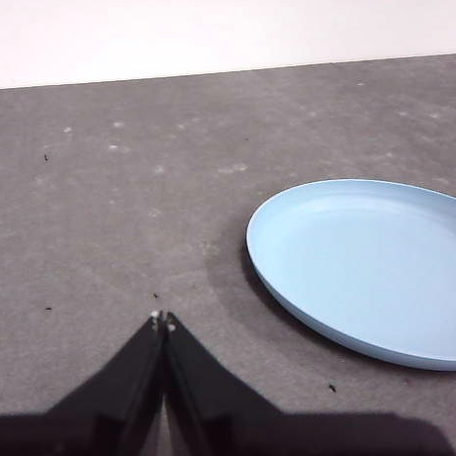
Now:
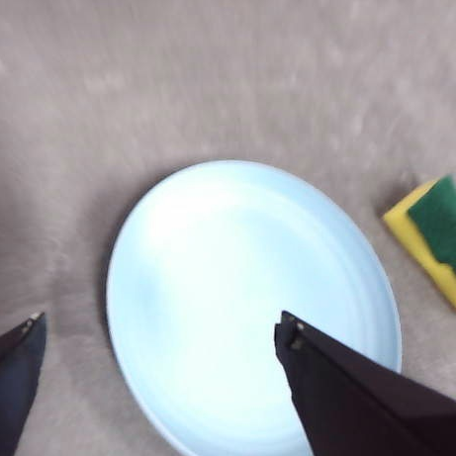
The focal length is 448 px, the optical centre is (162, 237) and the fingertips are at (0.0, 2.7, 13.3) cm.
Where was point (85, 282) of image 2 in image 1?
[231, 259]
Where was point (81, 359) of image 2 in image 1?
[235, 301]
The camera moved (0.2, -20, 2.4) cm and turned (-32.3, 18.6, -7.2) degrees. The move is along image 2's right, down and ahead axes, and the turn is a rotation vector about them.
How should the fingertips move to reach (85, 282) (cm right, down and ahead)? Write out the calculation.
Same point in image 1: (231, 259)
Lens distortion: small
With the camera's turn undone = (231, 259) rotated by (32.3, -18.6, 7.2) degrees = (94, -18)
Disparity in y = -18 - 282 = -300 px
Pixels from centre = -18 - 237 = -255 px
Depth = (focal length * move down - pixels from centre * move ahead) / disparity = (448 * (-20) - (-255) * 2.4) / (-300) = (-8960 - (-612)) / (-300) = -8348 / (-300) = 27.8 cm
Right of the camera = (x - centre x) * depth / focal length = (85 - 162) * 27.8 / 448 = -4.8 cm
Down from the camera = (y - centre y) * depth / focal length = (282 - 237) * 27.8 / 448 = 2.8 cm
Offset = (right, down, depth) - fingertips = (-4.8, 2.8, 27.8) - (0.0, 2.7, 13.3) = (-4.8, 0.1, 14.5) cm
Between the fingers? no
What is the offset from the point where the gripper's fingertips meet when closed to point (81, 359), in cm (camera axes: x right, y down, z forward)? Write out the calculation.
Same point in image 1: (235, 301)
Lens distortion: small
With the camera's turn undone = (235, 301) rotated by (32.3, -18.6, 7.2) degrees = (93, 34)
Disparity in y = 34 - 359 = -325 px
Pixels from centre = 34 - 237 = -203 px
Depth = (focal length * move down - pixels from centre * move ahead) / disparity = (448 * (-20) - (-203) * 2.4) / (-325) = (-8960 - (-487.2)) / (-325) = -8472.8 / (-325) = 26.1 cm
Right of the camera = (x - centre x) * depth / focal length = (81 - 162) * 26.1 / 448 = -4.7 cm
Down from the camera = (y - centre y) * depth / focal length = (359 - 237) * 26.1 / 448 = 7.1 cm
Offset = (right, down, depth) - fingertips = (-4.7, 7.1, 26.1) - (0.0, 2.7, 13.3) = (-4.7, 4.4, 12.8) cm
Between the fingers? no
